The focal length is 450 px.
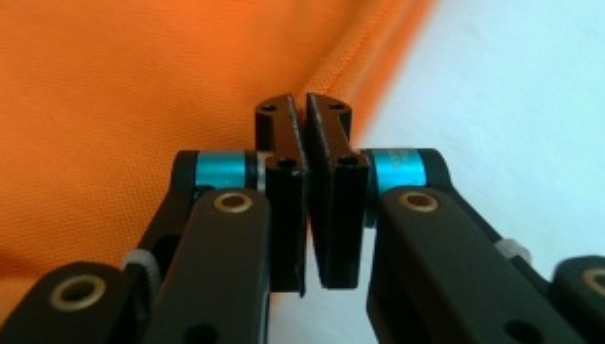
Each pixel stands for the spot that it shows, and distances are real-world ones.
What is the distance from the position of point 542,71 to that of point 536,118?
0.02 meters

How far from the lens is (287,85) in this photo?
0.15 metres

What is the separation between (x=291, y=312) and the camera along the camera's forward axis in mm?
131

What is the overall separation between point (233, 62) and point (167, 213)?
80 mm

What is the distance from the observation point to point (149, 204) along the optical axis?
127 millimetres

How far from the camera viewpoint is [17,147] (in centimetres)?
12.6

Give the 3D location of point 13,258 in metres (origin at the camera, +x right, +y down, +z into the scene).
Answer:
(-0.078, 0.024, 0.115)

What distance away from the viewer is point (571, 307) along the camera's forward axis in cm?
6.4

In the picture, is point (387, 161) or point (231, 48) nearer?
point (387, 161)

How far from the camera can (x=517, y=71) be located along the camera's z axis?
16.7 cm

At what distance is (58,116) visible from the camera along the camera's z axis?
133 millimetres

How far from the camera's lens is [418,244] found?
0.227 feet

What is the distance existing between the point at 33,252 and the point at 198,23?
0.09m

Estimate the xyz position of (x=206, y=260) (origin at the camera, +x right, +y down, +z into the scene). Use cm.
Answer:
(-1.4, 1.3, 6.3)

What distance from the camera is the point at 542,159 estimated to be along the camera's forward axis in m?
0.16

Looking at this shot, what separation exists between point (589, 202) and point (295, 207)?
0.12 metres

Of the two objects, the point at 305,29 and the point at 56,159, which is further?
the point at 305,29

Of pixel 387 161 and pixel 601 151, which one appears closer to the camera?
pixel 387 161

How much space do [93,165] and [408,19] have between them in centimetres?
11.9

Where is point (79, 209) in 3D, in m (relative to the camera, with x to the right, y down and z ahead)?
(-0.063, 0.011, 0.122)

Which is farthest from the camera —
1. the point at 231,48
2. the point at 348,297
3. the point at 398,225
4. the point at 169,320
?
the point at 231,48

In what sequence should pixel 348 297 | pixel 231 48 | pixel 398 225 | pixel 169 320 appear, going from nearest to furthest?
pixel 169 320
pixel 398 225
pixel 348 297
pixel 231 48

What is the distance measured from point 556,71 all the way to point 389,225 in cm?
13.0
